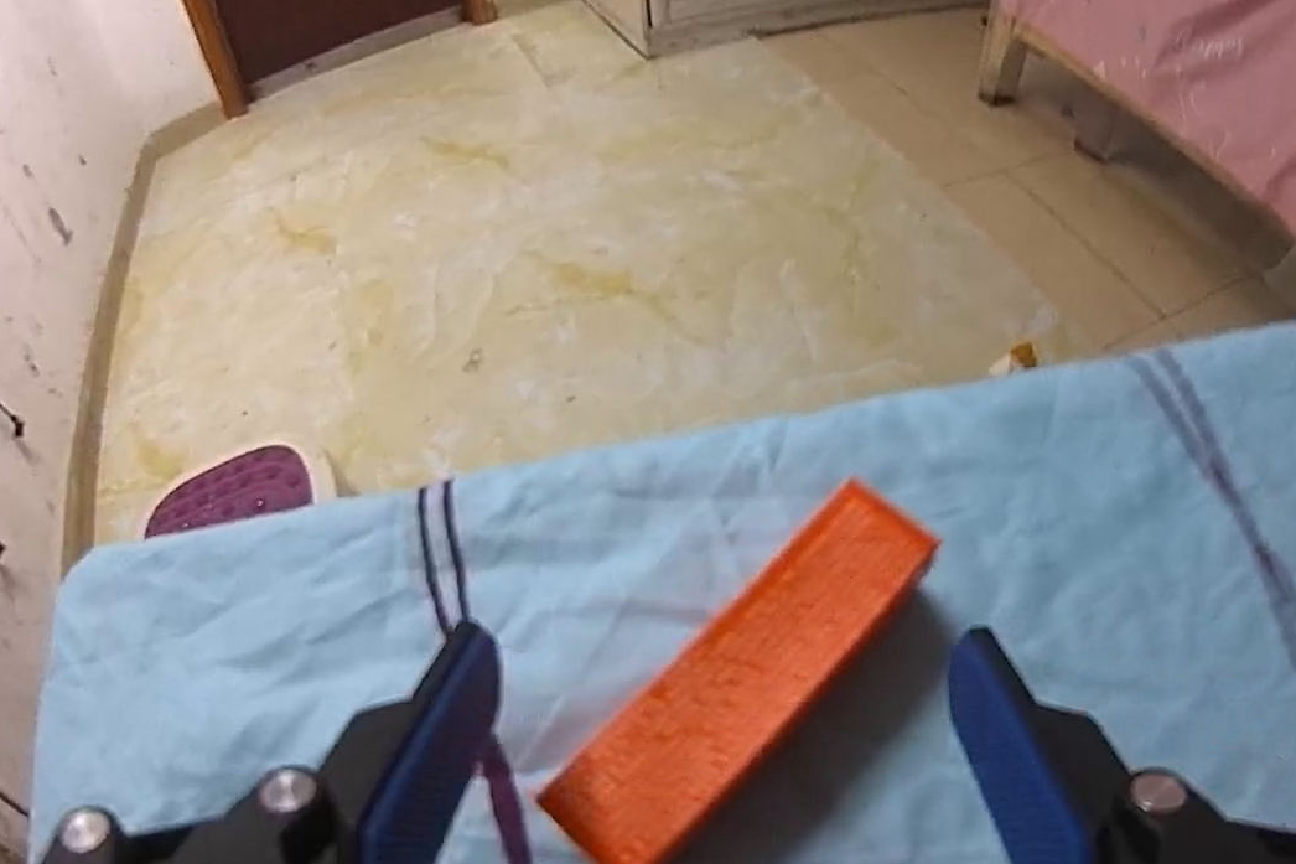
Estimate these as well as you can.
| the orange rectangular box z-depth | 0.13 m |
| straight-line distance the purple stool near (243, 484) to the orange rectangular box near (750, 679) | 1.18 m |
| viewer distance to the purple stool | 1.03 m |
